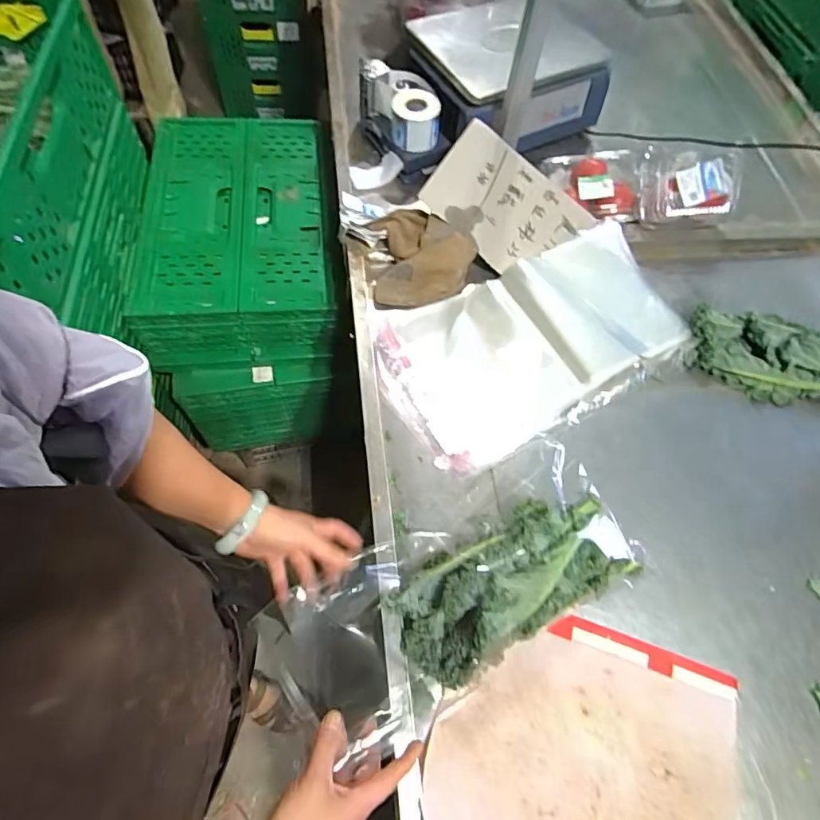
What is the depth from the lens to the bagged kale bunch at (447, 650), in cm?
56.6
